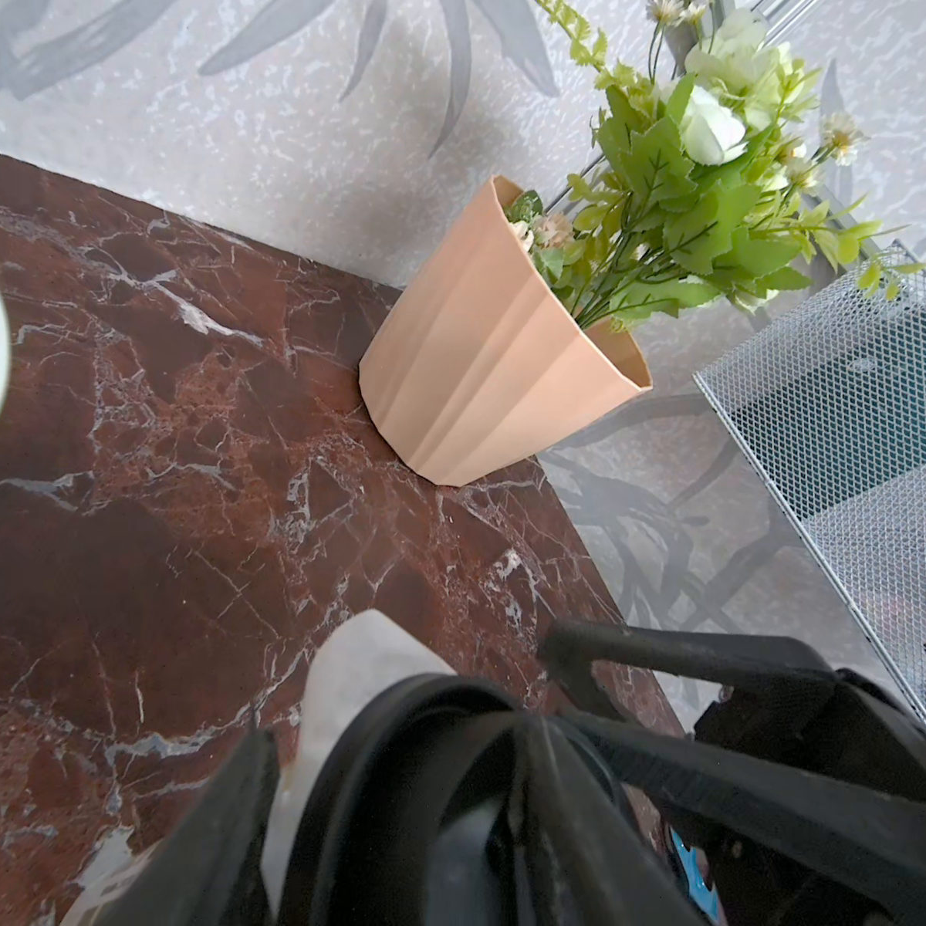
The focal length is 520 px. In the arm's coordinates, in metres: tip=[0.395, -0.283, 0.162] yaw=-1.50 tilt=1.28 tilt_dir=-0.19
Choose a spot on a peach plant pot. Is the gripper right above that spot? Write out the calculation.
Peach plant pot: pixel (484, 377)
Where the gripper would land: (396, 755)
Error right in the picture ≈ 0.139 m
Error up in the picture ≈ 0.260 m
Picture right, in the arm's axes = (cos(yaw), sin(yaw)) = (cos(-1.50), sin(-1.50)) = (0.071, -0.997)
Picture up, in the arm's axes = (-sin(yaw), cos(yaw)) = (0.997, 0.071)
Move = error right * picture right + error up * picture up = 0.139 * (0.071, -0.997) + 0.260 * (0.997, 0.071) = (0.269, -0.120) m
Goal = tip + move = (0.395, -0.283) + (0.269, -0.120) = (0.664, -0.403) m
Length of the move = sqrt(0.269^2 + (-0.120)^2) = 0.295 m
Lined up (within 0.02 m)? 0.295 >= 0.02, so no
